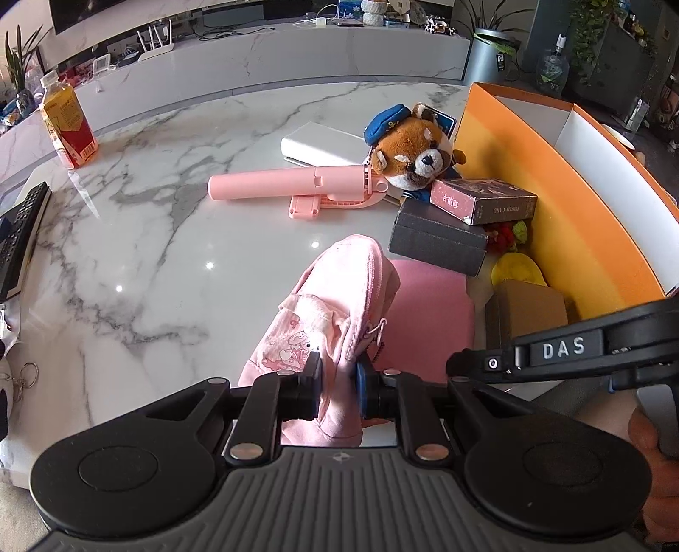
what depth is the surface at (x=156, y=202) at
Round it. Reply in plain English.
The camera sees the surface at (x=156, y=202) at a depth of 31 centimetres.
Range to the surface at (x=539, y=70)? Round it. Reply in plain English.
The surface at (x=539, y=70) has a depth from the camera of 171 centimetres.
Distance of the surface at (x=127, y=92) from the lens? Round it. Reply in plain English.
Relative to the camera, the surface at (x=127, y=92) sits at a depth of 115 centimetres.
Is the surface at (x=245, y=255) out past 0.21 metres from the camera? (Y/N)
Y
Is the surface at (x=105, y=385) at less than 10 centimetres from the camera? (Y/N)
N
